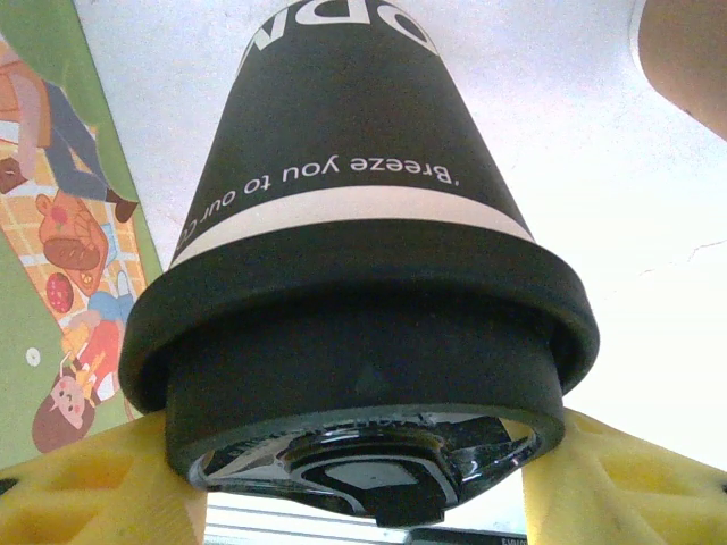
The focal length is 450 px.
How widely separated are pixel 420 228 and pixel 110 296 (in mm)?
175

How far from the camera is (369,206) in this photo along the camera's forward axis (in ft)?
0.23

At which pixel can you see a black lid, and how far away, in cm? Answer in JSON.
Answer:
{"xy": [365, 375], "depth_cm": 5.7}

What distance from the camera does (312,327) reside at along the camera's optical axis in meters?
0.06

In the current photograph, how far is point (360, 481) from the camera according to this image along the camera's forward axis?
87mm

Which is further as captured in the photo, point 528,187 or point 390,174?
point 528,187

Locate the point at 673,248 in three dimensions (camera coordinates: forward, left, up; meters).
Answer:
(0.222, -0.156, 0.012)

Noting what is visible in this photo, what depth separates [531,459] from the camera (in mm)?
82

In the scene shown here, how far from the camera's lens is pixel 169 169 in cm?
20.2

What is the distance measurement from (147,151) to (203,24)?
6.1 centimetres

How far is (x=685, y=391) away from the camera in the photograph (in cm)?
28.0

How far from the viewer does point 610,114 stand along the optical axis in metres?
0.19

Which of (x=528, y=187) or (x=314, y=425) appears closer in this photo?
(x=314, y=425)

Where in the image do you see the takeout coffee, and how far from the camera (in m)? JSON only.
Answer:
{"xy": [341, 170], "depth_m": 0.075}

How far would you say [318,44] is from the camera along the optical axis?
10.8 centimetres

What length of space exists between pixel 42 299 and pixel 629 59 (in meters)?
0.24

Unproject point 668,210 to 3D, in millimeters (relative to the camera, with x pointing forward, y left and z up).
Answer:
(210, -146, 30)

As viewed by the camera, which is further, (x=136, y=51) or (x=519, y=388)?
(x=136, y=51)

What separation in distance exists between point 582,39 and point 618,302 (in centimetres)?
13.9
